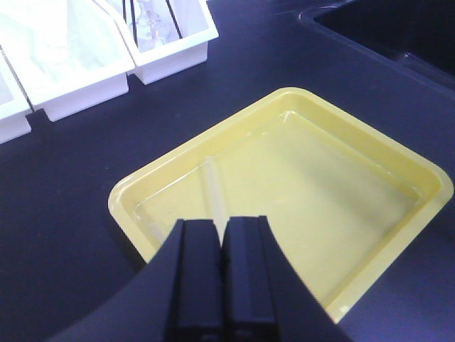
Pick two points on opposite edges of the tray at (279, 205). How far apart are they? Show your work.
Actual span ≈ 26.4 cm
Opposite edges: (178, 147), (386, 268)
Apparent span = √((386 − 178)² + (268 − 147)²) = 241 px
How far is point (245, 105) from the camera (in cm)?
55.3
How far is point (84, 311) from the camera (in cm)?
34.4
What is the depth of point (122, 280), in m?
0.363
